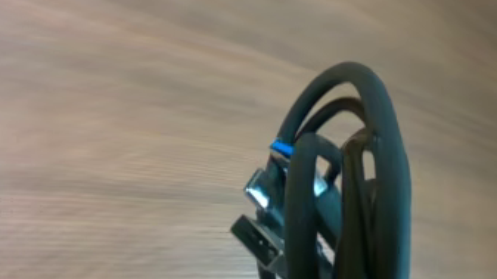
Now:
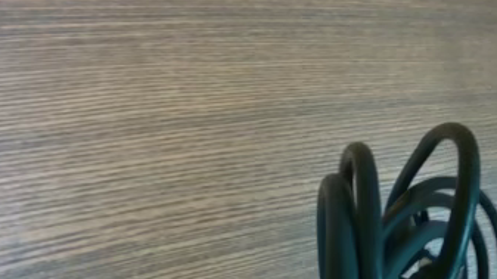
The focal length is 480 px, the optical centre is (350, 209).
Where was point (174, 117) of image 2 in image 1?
[76, 179]
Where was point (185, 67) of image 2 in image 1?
[102, 127]
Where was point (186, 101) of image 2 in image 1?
[94, 164]
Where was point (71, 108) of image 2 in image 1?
out of view
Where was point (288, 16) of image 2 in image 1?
[225, 101]
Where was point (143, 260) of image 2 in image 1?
out of view
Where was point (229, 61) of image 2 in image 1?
[153, 131]
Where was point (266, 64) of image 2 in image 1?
[191, 142]
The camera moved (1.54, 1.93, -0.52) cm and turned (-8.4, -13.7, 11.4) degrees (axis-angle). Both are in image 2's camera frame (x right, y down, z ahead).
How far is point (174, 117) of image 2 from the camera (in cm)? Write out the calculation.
Match in image 1: (76, 179)
Lens distortion: small
Without the rotation = (76, 179) rotated by (8.4, 13.7, -11.4) degrees = (202, 154)
Shift in y = 154 - 117 = 37 px
Pixels from centre = 154 - 209 = -55 px
Depth = (focal length · move down - pixels from centre · move ahead) / shift = (480 · 1.93 - (-55) · (-0.52)) / 37 = (926.4 - 28.6) / 37 = 897.8 / 37 = 24.3 cm
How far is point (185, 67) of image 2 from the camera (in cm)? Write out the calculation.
Match in image 1: (102, 127)
Lens distortion: small
Without the rotation = (102, 127) rotated by (8.4, 13.7, -11.4) degrees = (212, 101)
Shift in y = 101 - 67 = 34 px
Pixels from centre = 101 - 209 = -108 px
Depth = (focal length · move down - pixels from centre · move ahead) / shift = (480 · 1.93 - (-108) · (-0.52)) / 34 = (926.4 - 56.16) / 34 = 870.24 / 34 = 25.6 cm
